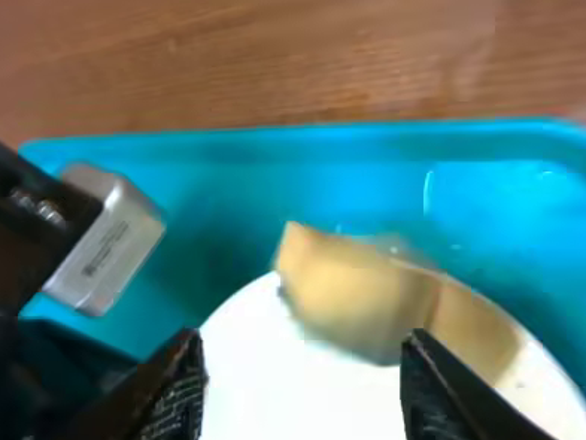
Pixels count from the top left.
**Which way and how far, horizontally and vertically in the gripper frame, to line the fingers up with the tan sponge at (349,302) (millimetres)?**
18 mm right, 45 mm down

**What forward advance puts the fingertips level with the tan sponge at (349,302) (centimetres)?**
roughly 7.2 cm

